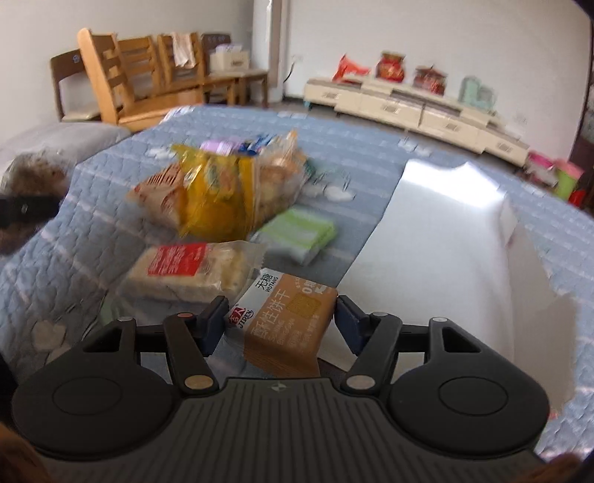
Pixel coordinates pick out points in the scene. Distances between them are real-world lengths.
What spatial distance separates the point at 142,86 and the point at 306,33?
1795 mm

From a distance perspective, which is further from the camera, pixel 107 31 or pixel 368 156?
pixel 107 31

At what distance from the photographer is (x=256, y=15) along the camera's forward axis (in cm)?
221.2

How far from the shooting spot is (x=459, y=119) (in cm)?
194.0

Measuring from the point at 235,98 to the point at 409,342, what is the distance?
7.781 ft

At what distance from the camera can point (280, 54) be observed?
2532 millimetres

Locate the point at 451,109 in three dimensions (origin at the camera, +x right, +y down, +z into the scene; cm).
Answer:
(156.5, -116.4, 200.3)

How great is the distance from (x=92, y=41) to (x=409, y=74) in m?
2.578

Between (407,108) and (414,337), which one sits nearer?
(414,337)

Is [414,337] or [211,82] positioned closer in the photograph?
[414,337]

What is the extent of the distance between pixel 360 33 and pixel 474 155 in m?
1.620

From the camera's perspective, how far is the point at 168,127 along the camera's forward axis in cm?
54.0

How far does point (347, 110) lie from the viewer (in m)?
2.461

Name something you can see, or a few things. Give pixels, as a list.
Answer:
- green-and-white pack (297, 234)
- red-labelled rice cracker pack (189, 268)
- orange biscuit pack (286, 320)
- yellow bag (219, 193)
- white box (438, 238)

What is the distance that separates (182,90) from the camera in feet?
5.450

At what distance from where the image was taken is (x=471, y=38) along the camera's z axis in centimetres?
157.9

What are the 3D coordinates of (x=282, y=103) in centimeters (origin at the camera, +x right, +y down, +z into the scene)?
(2.7, -149.4, 287.1)

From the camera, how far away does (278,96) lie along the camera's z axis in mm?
2829
